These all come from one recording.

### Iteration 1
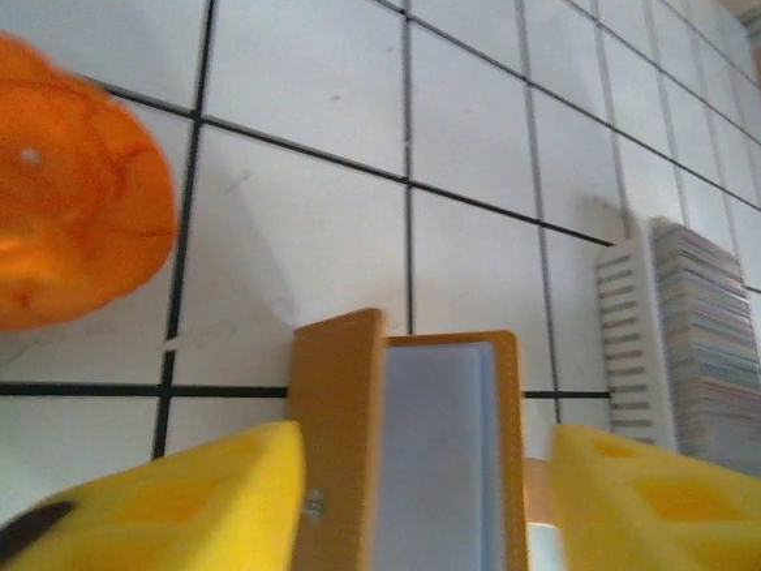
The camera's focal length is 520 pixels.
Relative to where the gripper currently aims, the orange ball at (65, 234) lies 77 mm to the left and 28 mm up.

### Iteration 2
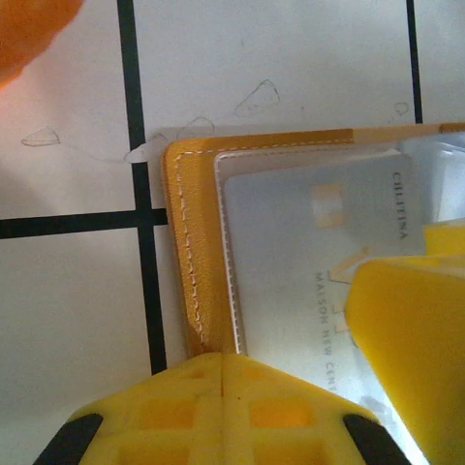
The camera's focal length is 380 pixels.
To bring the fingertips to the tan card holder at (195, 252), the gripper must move 5 mm to the left, 29 mm up and 8 mm forward.
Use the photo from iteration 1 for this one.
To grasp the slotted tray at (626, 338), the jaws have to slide right.

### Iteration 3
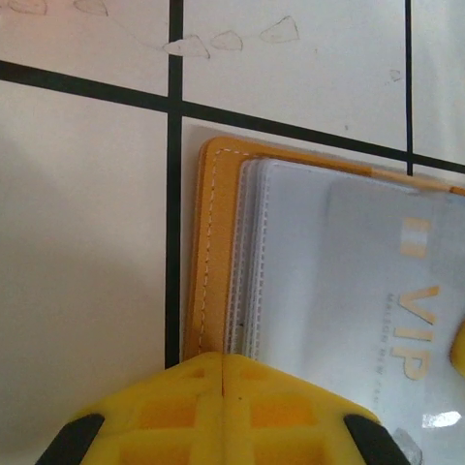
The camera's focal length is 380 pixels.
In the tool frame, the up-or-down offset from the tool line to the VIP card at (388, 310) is 3 mm up.

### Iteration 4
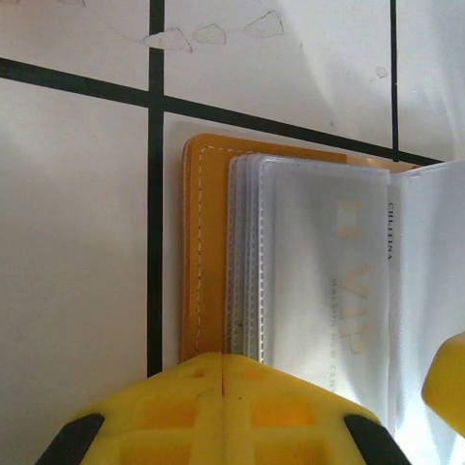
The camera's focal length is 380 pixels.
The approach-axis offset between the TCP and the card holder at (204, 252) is 12 mm.
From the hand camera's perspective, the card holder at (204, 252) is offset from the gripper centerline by 28 mm up.
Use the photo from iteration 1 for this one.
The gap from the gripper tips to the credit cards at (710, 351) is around 251 mm.
